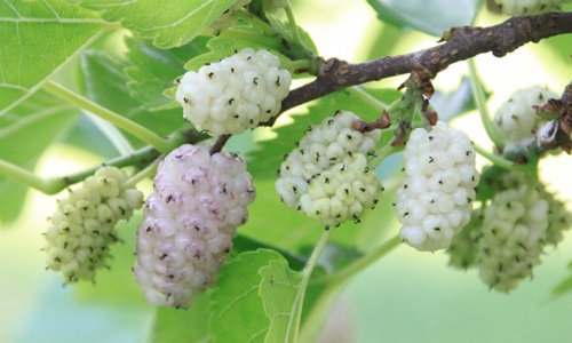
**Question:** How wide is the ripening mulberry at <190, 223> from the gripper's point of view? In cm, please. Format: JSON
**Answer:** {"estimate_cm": 1.4}

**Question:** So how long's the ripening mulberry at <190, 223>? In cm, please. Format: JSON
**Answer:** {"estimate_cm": 2.4}

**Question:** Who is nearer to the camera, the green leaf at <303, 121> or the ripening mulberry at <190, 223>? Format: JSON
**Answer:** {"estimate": "ripening mulberry"}

